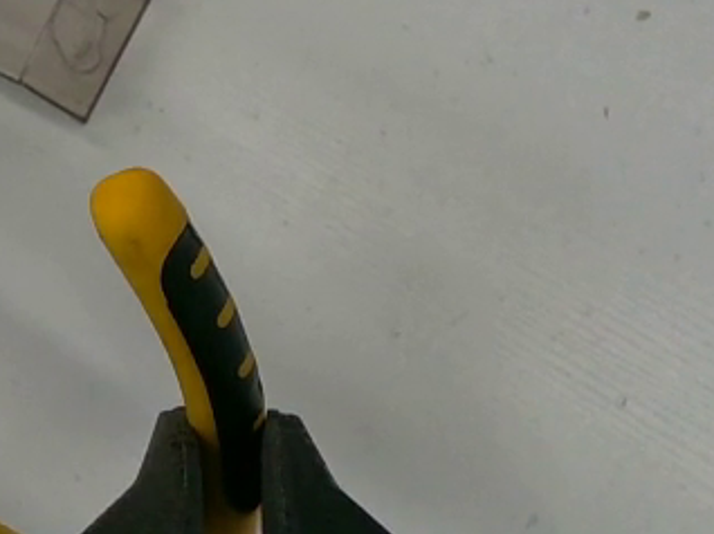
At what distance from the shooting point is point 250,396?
0.426 feet

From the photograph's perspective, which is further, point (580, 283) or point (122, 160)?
point (122, 160)

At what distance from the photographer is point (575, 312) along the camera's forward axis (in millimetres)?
403

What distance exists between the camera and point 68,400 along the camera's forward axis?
436 millimetres

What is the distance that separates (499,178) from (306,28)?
0.12 m

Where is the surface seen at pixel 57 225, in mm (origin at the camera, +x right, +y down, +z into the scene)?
(-159, -22, 453)

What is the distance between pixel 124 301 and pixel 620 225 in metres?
0.24

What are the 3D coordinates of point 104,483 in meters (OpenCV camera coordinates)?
(-0.126, 0.108, 0.426)

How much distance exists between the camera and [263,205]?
1.428 ft

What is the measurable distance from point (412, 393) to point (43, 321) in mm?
194

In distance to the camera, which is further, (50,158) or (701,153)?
(50,158)

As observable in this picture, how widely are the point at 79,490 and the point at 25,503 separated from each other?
3.2cm

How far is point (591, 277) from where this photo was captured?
40.4 centimetres

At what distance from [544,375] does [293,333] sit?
0.12 m

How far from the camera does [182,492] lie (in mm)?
103

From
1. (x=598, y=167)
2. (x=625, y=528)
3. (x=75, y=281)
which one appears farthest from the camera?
(x=75, y=281)

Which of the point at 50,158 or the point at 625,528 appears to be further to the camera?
the point at 50,158

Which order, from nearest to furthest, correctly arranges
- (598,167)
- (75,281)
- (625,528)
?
(625,528) → (598,167) → (75,281)

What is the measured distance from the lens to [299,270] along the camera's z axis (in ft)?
1.40

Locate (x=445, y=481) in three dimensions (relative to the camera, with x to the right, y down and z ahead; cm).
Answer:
(3.9, 9.6, 40.0)

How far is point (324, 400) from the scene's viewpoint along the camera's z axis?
16.32 inches

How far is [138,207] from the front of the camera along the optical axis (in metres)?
0.11

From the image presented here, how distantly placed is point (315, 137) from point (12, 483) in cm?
23.5
